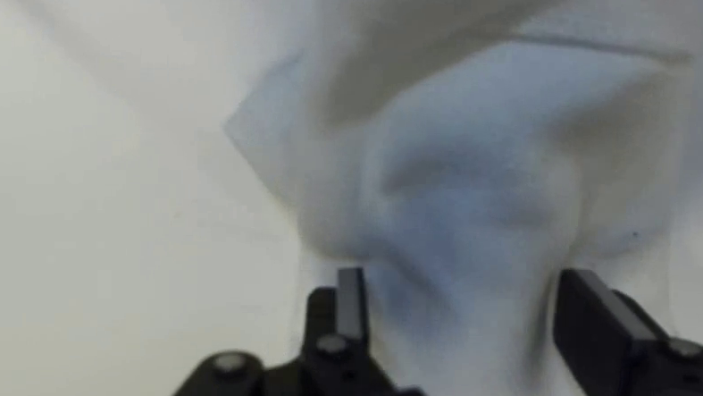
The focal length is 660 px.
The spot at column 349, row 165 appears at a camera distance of 171 millimeters.
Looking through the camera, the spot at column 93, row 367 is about 234 millimeters away.
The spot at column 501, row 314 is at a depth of 170 millimeters.
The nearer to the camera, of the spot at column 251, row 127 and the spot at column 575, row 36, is the spot at column 575, row 36.
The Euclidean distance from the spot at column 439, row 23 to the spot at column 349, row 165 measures 42 millimeters.
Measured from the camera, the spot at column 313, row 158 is 173 millimeters away.
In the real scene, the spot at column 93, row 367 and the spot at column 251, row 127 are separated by 118 millimeters, point to point.
